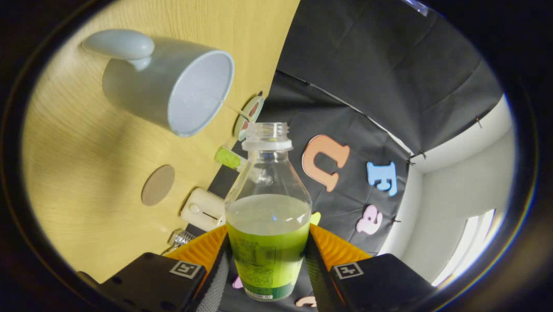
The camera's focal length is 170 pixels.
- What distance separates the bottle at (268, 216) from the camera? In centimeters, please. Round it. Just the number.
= 9
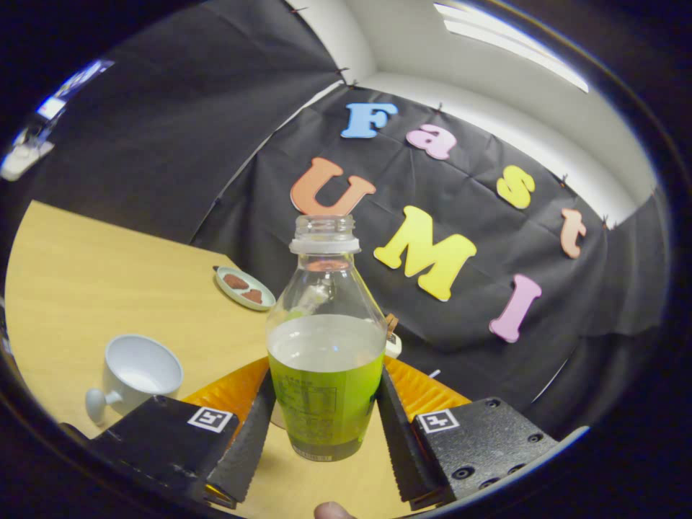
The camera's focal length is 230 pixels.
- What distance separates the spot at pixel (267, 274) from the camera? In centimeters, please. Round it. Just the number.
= 83
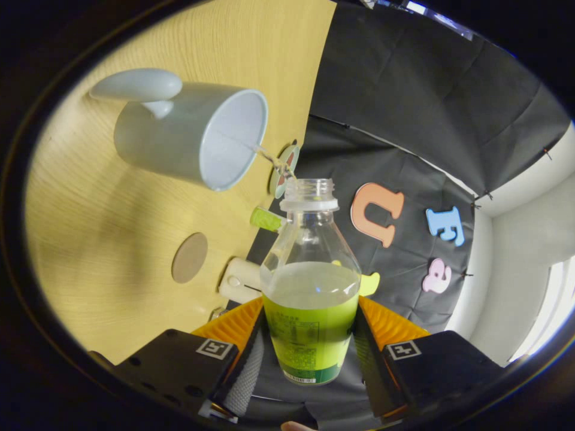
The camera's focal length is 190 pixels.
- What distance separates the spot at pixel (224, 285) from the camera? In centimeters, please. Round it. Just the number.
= 48
